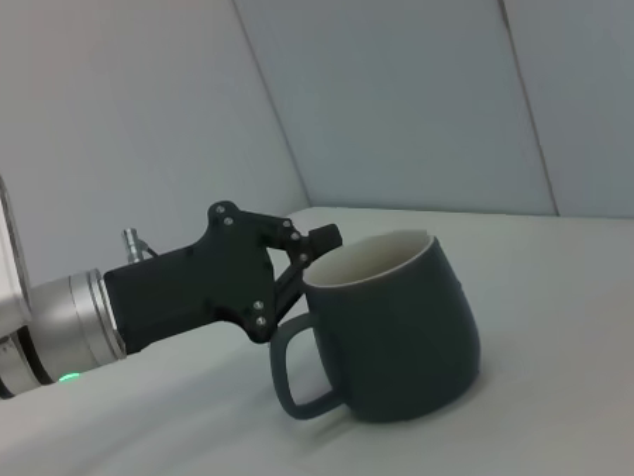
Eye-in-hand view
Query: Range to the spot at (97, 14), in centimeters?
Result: Estimated at 91.0 cm.
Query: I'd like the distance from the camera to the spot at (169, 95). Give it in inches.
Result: I'd say 37.7 in.
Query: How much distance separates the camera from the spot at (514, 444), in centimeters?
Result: Depth: 43.8 cm.
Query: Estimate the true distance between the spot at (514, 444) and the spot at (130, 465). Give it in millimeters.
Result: 261 mm
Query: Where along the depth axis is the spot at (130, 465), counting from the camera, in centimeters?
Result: It's roughly 56.3 cm from the lens.
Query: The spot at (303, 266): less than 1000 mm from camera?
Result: Yes
